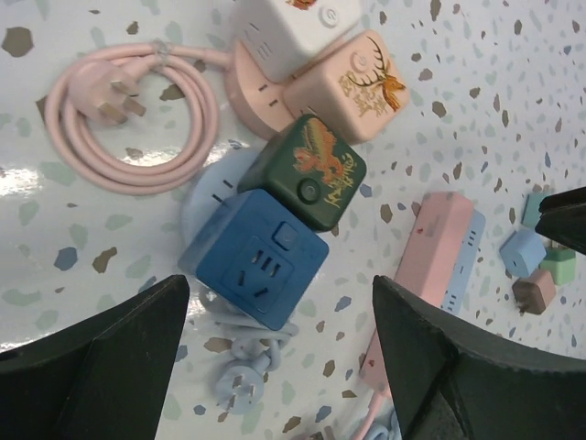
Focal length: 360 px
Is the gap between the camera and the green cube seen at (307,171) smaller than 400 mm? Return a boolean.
true

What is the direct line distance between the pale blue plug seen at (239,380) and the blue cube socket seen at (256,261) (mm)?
123

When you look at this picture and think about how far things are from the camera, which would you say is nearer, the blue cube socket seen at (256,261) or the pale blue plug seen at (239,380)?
blue cube socket

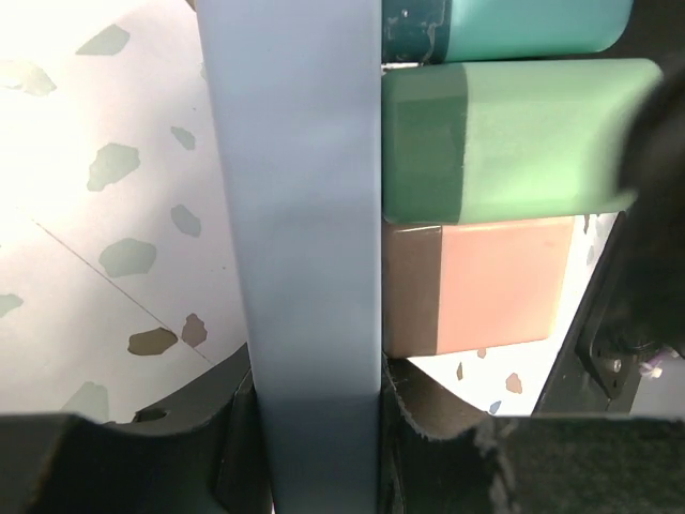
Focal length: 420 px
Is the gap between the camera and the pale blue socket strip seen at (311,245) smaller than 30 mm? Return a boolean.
false

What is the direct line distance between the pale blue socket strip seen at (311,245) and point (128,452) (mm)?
43

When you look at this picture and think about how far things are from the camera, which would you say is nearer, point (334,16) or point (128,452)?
point (128,452)

